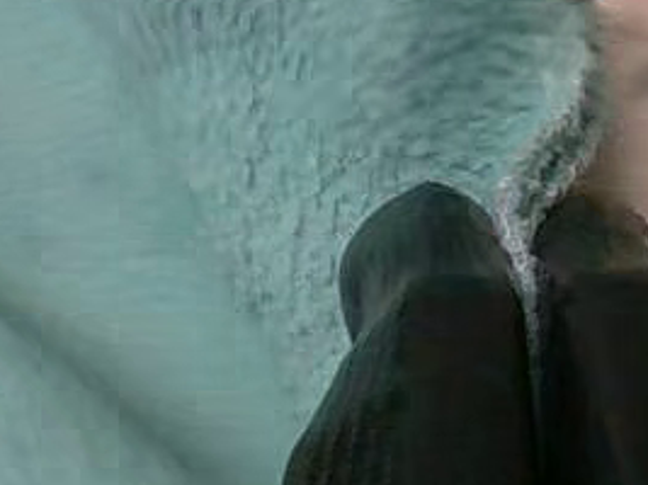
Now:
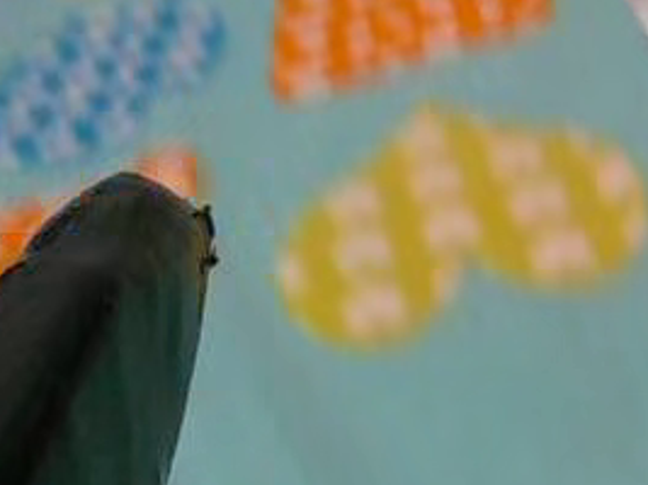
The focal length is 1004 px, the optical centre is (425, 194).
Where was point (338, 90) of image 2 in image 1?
out of view
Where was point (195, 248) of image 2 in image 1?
on the gripper
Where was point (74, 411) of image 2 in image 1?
on the gripper
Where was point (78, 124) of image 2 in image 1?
out of view
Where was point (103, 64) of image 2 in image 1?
out of view
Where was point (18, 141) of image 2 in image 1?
out of view
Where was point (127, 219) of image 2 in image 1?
on the gripper
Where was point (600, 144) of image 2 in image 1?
out of view
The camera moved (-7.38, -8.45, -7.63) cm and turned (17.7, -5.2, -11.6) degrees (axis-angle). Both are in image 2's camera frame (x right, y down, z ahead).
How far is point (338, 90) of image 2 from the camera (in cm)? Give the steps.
Same point in image 1: out of view, so can't triangulate
Estimated depth ≈ 44.1 cm
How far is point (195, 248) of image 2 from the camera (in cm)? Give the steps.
Same point in image 1: it moves with the camera, so can't triangulate
Estimated depth ≈ 10.2 cm
